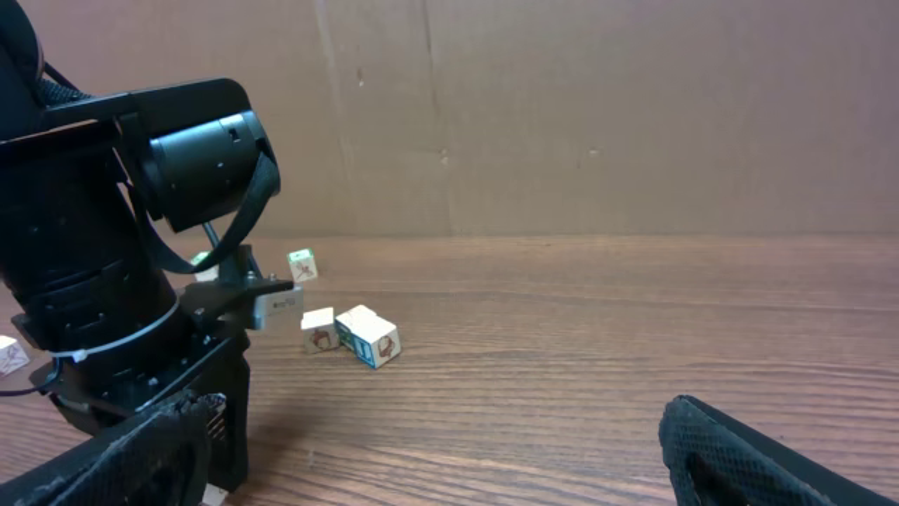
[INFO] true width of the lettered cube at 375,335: 4.0 centimeters.
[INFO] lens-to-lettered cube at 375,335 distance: 40.0 centimeters.
